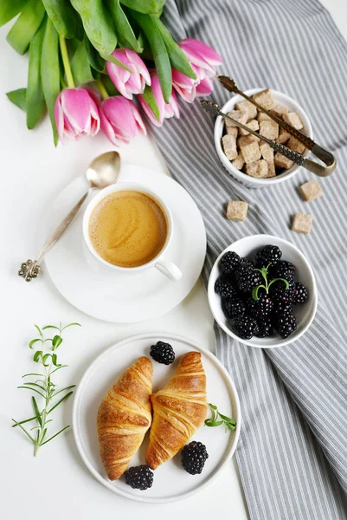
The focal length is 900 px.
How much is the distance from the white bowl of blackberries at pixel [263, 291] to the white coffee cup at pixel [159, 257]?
10.8 centimeters
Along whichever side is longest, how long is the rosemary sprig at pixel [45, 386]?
12.9 centimeters
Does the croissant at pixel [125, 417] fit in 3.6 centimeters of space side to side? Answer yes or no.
no
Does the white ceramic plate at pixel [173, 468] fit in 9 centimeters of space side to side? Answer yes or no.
no
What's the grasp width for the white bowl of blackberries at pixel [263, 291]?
11.2 centimeters
